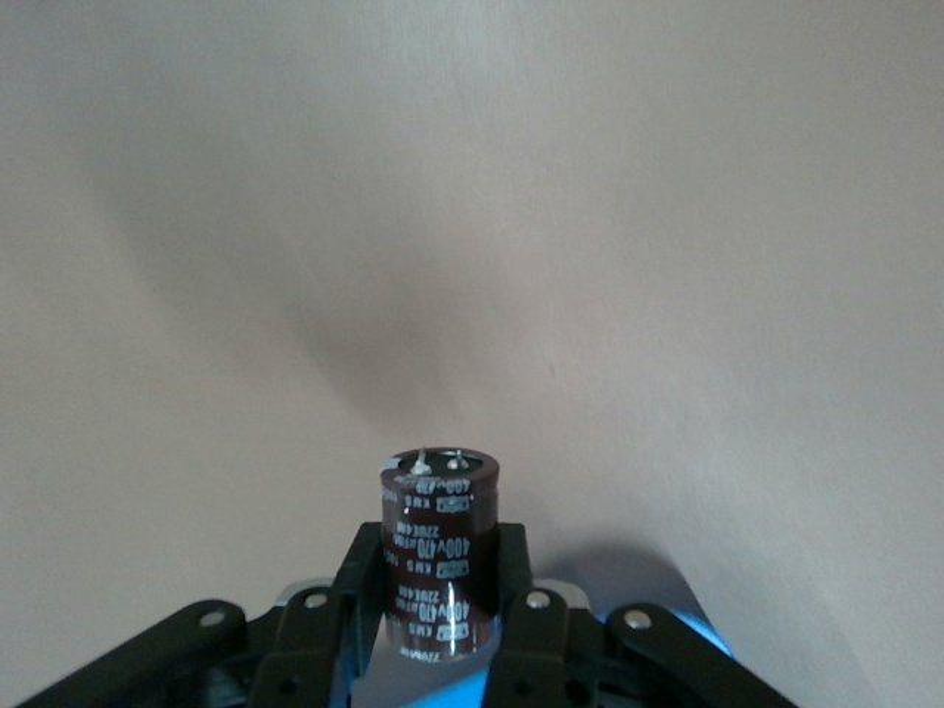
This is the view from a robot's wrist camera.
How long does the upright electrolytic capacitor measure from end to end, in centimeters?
Around 5.0 cm
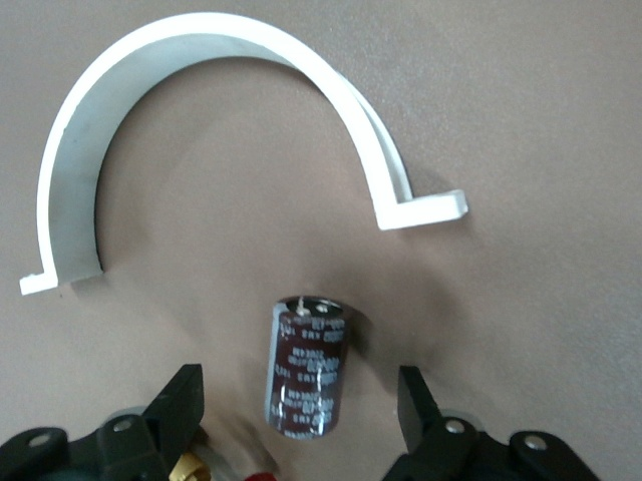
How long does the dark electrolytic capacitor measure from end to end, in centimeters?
Around 5.2 cm
